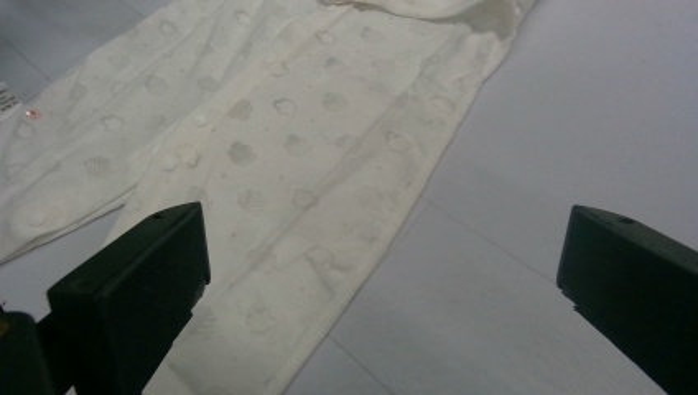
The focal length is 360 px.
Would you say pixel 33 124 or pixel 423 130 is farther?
pixel 33 124

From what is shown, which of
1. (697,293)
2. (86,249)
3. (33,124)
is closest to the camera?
(697,293)

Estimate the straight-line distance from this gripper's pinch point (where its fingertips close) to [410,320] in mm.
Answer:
89

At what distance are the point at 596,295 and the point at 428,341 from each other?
0.350ft

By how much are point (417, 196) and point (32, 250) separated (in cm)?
23.4

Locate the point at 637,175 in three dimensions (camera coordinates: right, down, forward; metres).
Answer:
(0.164, -0.012, 0.201)

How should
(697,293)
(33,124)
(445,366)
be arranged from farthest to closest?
(33,124)
(445,366)
(697,293)

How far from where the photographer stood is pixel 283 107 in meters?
0.245

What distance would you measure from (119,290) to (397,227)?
0.507 ft

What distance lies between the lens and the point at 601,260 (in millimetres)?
78

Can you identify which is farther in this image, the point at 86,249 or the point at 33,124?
the point at 33,124

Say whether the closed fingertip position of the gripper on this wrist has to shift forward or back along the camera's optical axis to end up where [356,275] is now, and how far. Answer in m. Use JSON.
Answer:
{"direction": "forward", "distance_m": 0.077}

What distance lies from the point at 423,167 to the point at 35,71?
1.059ft

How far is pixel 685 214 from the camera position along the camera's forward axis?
18.9cm

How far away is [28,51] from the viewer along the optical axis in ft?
0.995

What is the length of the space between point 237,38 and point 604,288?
0.283m

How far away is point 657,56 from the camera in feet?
0.776

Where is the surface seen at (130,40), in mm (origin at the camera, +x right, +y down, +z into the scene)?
(-180, -130, 294)

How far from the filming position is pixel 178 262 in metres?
0.078

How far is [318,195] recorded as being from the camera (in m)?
0.212

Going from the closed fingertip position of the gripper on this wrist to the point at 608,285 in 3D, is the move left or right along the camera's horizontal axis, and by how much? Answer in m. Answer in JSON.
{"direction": "right", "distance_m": 0.048}

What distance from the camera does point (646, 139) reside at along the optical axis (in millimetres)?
211

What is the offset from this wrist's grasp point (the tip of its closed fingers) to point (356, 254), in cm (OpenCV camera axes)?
(-0.4, 2.5, 8.2)

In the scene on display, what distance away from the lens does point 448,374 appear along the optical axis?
167mm

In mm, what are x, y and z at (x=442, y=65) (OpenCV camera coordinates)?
(65, -92, 249)

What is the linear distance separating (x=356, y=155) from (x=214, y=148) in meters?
0.092

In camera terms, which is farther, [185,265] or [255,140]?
[255,140]
